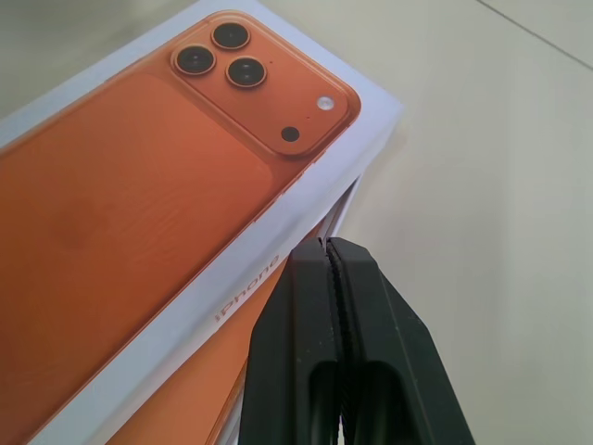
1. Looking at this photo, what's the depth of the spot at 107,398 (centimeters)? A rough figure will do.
9 centimeters.
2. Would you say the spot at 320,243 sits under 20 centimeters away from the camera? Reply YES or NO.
YES.
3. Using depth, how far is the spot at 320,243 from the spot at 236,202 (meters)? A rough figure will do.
0.04 meters.
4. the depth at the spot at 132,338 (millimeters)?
100 millimeters.
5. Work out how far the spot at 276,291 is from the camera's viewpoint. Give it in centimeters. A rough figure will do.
7 centimeters.
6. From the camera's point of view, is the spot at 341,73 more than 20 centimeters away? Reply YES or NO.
NO.
